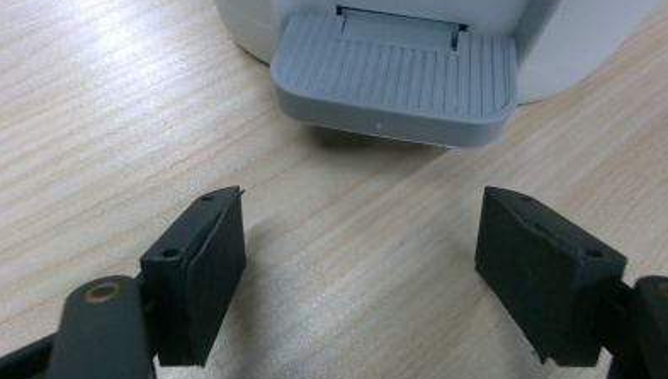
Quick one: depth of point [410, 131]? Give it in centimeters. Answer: Approximately 10.2 centimeters
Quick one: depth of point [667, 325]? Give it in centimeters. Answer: Approximately 5.3 centimeters
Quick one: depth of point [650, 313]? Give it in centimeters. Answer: Approximately 5.5 centimeters
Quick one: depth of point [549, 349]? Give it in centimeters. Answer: Approximately 7.0 centimeters
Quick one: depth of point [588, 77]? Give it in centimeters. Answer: Approximately 15.1 centimeters
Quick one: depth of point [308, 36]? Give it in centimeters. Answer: Approximately 11.3 centimeters
